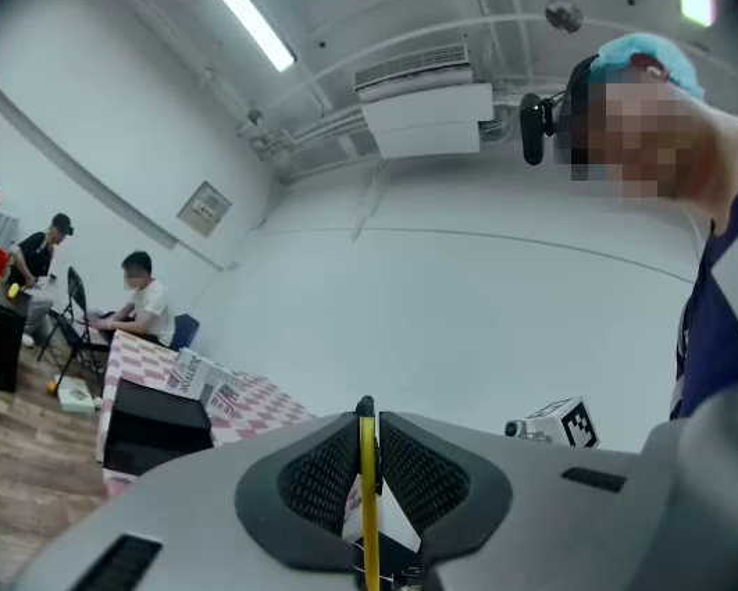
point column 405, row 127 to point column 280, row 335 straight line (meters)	1.9
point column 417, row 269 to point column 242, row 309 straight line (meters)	1.7
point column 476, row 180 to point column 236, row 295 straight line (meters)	2.6
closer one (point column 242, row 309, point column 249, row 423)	point column 249, row 423
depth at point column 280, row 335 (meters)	1.5
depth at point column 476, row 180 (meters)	1.4
